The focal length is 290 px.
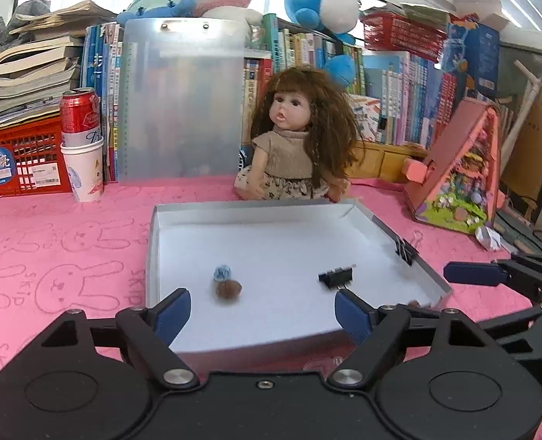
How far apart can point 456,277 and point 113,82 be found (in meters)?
0.558

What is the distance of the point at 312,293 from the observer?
293 mm

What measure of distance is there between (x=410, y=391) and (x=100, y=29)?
55.9cm

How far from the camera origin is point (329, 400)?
0.052 meters

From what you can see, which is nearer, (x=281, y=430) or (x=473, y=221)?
(x=281, y=430)

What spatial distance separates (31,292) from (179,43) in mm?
451

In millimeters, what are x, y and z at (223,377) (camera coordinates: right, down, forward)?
(-11, 37, 60)

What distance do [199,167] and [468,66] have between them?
2.463ft

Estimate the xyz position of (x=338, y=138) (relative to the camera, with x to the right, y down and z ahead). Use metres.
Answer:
(0.104, -0.126, 0.428)

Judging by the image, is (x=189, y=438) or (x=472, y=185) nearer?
(x=189, y=438)

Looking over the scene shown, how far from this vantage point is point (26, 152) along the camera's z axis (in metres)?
0.382

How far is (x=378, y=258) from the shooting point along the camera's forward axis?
1.181 feet

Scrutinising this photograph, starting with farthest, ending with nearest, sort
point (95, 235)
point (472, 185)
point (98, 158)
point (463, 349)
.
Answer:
1. point (472, 185)
2. point (98, 158)
3. point (95, 235)
4. point (463, 349)

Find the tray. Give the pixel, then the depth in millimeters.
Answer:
(152, 250), 282 millimeters

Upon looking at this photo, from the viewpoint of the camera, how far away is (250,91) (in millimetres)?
491

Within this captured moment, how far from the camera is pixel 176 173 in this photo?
50.4cm

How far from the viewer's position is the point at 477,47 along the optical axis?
0.520m

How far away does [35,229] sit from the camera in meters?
0.320
